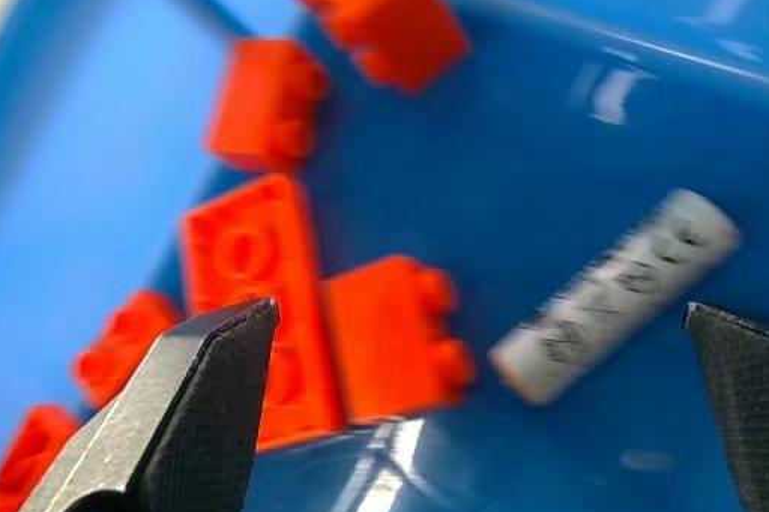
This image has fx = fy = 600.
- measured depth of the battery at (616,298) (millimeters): 109
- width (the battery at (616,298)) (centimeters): 1.5
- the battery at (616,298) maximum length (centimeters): 5.0
